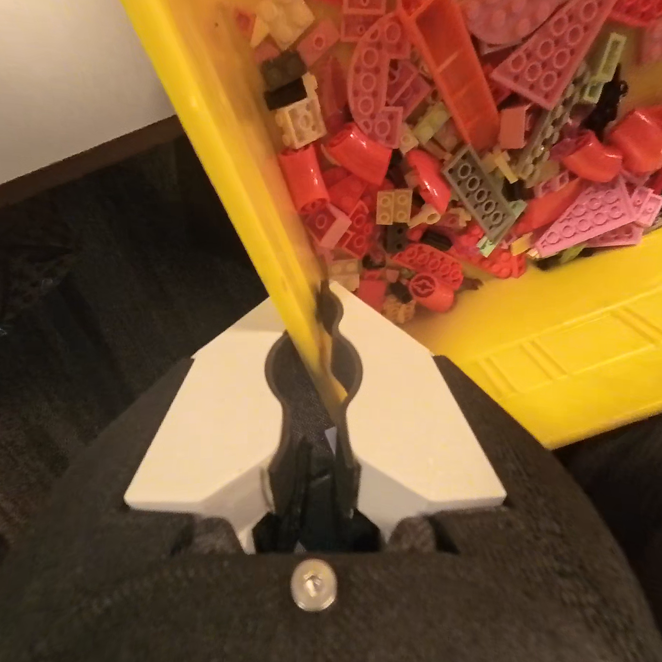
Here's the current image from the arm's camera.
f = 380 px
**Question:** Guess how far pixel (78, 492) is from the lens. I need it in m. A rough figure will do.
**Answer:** about 0.06 m

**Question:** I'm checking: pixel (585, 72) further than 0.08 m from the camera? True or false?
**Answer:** true

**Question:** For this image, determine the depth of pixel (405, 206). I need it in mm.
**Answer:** about 185 mm

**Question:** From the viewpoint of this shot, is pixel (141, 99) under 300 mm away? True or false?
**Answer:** true

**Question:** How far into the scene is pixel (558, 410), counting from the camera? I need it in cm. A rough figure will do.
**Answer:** about 17 cm

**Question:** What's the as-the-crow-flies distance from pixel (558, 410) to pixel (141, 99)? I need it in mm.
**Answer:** about 219 mm

